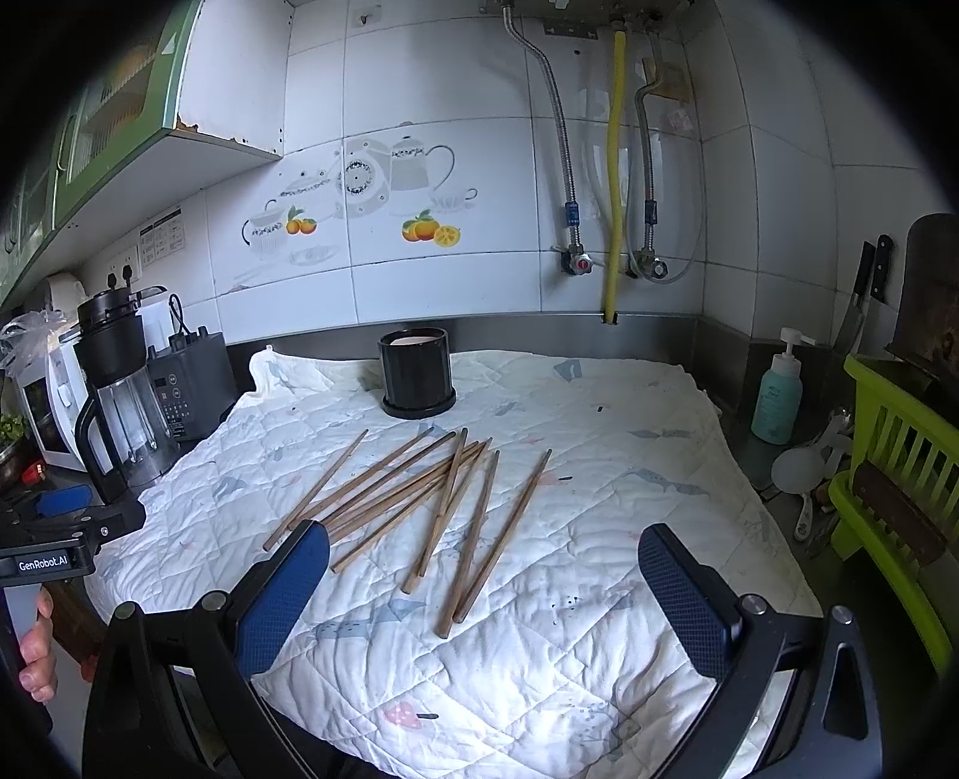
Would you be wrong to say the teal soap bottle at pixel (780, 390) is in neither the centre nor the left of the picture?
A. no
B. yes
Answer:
A
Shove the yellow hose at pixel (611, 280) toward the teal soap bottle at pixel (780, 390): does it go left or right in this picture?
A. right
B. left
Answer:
A
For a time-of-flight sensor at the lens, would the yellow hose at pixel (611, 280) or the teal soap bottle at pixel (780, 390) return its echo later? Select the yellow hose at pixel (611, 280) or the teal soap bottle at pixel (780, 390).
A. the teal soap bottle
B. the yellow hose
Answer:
B
